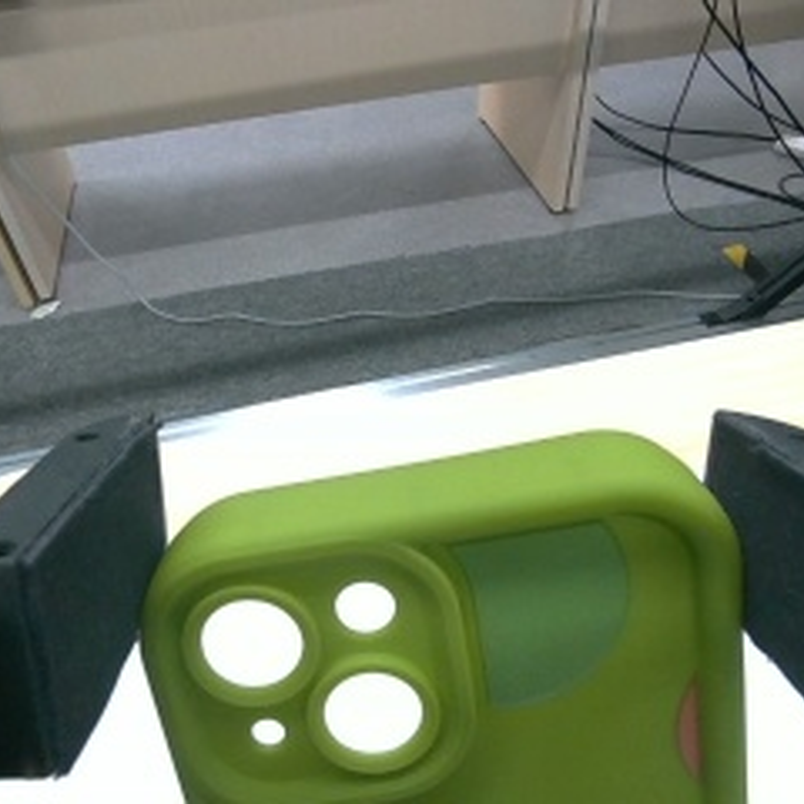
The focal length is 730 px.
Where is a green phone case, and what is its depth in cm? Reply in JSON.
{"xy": [477, 604], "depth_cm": 8.9}
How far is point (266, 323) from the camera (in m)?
1.49
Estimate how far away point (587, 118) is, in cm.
155.7
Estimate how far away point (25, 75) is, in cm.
130.3
